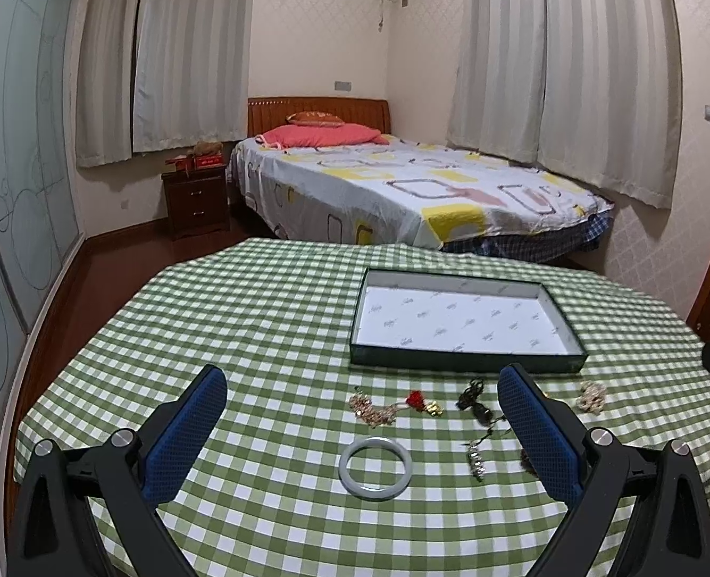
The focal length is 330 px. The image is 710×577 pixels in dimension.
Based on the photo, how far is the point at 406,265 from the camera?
0.653 meters

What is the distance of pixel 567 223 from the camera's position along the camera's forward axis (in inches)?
45.85

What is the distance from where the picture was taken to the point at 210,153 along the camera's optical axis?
2.003 metres

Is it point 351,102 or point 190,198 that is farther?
point 351,102

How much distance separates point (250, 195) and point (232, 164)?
551 mm

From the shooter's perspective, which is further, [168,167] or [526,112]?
[168,167]

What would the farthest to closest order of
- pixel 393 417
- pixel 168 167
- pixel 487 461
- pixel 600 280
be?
1. pixel 168 167
2. pixel 600 280
3. pixel 393 417
4. pixel 487 461

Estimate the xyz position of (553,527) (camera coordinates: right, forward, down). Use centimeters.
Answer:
(18.0, 19.9, 22.3)

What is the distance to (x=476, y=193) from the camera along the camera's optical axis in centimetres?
101.3

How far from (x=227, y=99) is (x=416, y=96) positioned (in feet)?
5.276

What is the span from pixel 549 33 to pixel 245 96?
7.103 ft

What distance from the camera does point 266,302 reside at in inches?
20.81

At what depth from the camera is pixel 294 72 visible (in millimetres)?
2299

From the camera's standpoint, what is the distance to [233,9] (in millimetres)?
1655

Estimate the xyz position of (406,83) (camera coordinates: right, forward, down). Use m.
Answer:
(0.461, 2.561, -1.880)

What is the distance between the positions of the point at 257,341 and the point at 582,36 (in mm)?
2157

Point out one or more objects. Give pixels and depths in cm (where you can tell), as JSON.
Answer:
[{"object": "pale jade bangle", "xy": [375, 474]}, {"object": "nightstand", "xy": [198, 202], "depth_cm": 203.0}, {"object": "round table", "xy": [257, 336], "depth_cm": 45.0}, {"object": "black cord pendant", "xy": [483, 415]}, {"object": "bed", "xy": [405, 193], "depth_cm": 92.1}]

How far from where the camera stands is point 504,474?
0.262 meters
